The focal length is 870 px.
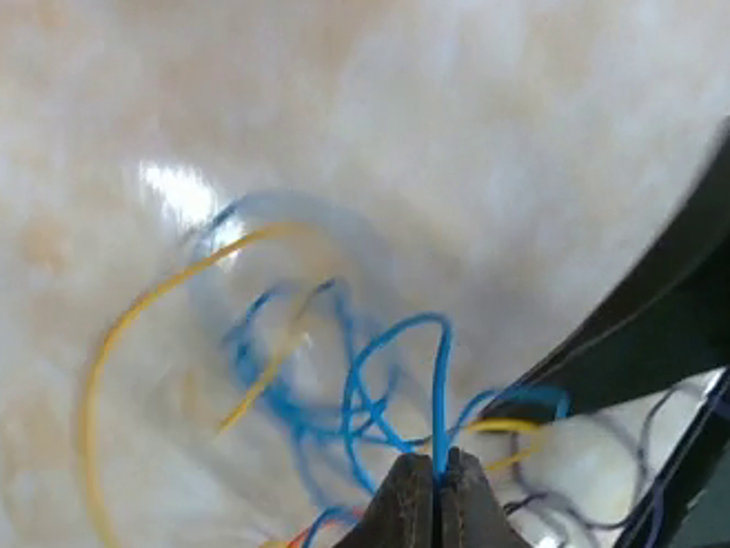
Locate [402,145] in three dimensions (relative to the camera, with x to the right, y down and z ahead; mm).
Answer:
(12, -41, 283)

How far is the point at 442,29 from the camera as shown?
0.963ft

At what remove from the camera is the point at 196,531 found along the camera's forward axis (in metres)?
0.241

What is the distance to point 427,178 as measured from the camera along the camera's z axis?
0.285m

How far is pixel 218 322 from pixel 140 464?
0.045m

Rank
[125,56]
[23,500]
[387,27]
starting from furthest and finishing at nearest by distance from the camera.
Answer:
1. [387,27]
2. [125,56]
3. [23,500]

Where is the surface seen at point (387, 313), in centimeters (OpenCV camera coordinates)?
(0.7, 1.3, 27.4)

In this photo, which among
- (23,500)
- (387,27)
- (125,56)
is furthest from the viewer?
(387,27)

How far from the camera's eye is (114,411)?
0.772 feet

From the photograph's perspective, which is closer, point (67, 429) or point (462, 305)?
point (67, 429)

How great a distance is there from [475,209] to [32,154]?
13.6 cm

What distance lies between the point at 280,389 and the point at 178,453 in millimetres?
35

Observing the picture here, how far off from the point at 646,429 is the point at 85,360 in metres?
0.202

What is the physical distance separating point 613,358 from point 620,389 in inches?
0.80

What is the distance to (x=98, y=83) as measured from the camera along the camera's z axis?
0.243m

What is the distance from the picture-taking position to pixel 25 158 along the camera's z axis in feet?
0.765

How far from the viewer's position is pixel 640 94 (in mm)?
330

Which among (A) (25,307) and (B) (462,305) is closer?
(A) (25,307)

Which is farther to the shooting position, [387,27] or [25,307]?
[387,27]

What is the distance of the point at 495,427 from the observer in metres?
0.263

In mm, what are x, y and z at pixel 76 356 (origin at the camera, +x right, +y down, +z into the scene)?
(-75, 22, 233)

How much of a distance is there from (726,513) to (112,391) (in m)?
0.240

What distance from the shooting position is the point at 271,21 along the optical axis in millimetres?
267
